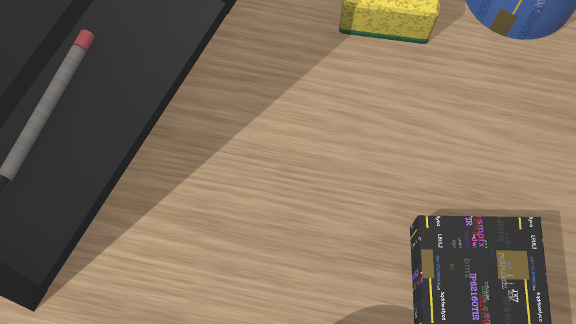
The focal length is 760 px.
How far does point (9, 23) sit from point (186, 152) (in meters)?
0.194

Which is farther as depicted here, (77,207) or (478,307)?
(77,207)

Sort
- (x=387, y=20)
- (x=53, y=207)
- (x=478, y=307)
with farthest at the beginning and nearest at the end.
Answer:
(x=387, y=20)
(x=53, y=207)
(x=478, y=307)

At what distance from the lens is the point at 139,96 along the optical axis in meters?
0.508

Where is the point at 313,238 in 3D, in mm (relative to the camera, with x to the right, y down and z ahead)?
(16, 50, 493)

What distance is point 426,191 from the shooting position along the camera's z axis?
50.5 centimetres

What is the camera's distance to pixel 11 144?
19.49 inches

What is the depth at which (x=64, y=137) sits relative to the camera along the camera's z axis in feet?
1.632

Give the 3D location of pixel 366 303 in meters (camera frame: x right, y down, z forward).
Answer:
(0.049, 0.090, 0.480)

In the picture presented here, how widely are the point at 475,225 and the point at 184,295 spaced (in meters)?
0.186

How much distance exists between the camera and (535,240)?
46.3 cm

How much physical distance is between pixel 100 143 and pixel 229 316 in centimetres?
14.1

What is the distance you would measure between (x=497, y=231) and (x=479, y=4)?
165mm

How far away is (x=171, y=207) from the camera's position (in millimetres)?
499

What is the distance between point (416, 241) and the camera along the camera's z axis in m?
0.470

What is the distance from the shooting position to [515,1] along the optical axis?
49.8 centimetres

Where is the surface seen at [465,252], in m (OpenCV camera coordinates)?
(0.107, 0.055, 0.460)

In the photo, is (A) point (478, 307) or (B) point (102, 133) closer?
(A) point (478, 307)

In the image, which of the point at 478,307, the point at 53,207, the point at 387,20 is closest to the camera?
the point at 478,307

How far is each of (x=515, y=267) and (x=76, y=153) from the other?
0.938ft

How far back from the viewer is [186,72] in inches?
20.68

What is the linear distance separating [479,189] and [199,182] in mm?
187

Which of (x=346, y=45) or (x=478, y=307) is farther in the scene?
(x=346, y=45)
